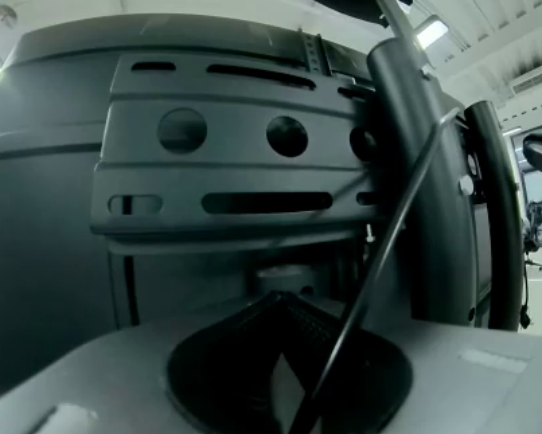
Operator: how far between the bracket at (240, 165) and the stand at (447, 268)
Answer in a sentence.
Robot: From the bracket at (240, 165) to the stand at (447, 268) it is 149 millimetres.
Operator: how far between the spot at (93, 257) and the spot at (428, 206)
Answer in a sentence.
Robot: From the spot at (93, 257) to the spot at (428, 206) it is 277 millimetres.
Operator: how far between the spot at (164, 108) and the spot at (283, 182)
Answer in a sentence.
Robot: From the spot at (164, 108) to the spot at (283, 182) it is 84 millimetres.
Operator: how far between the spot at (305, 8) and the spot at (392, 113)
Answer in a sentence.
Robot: From the spot at (305, 8) to the spot at (392, 113) it is 1506 millimetres.
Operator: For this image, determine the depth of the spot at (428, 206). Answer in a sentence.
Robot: The depth of the spot at (428, 206) is 114 millimetres.
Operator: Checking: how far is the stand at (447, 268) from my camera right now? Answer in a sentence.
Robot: Measured from the camera, the stand at (447, 268) is 108 millimetres away.
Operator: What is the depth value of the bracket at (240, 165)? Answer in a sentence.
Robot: From the lens, the bracket at (240, 165) is about 113 millimetres away.
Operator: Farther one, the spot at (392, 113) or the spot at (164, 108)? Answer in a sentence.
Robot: Between the spot at (392, 113) and the spot at (164, 108), the greater distance from the camera belongs to the spot at (392, 113).
